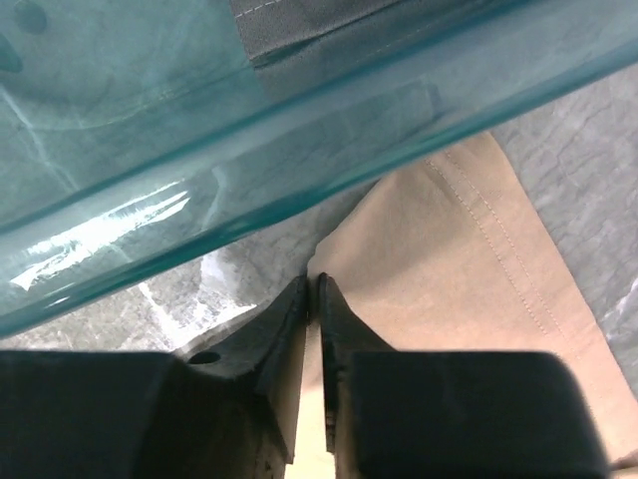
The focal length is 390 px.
Which is further into the scene, the spot at pixel (263, 422) or the teal bin located at (149, 130)?
=> My answer is the teal bin located at (149, 130).
How far into the scene is the spot at pixel (371, 124), counting from the camera? Use m.
=> Roughly 0.131 m.
The spot at pixel (550, 78) and the spot at pixel (535, 290): which one is nearer to the camera?
=> I'd say the spot at pixel (550, 78).
